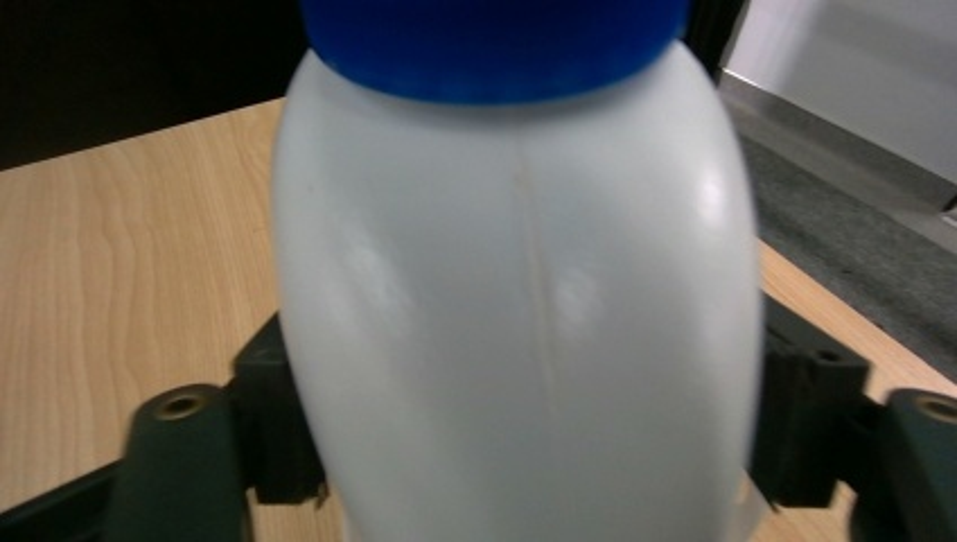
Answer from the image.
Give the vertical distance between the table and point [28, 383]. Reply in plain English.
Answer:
Its height is 0.0 inches.
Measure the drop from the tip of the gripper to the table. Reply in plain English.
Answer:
The drop is 5.6 inches.
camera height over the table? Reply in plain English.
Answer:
The camera is at 9.0 inches.
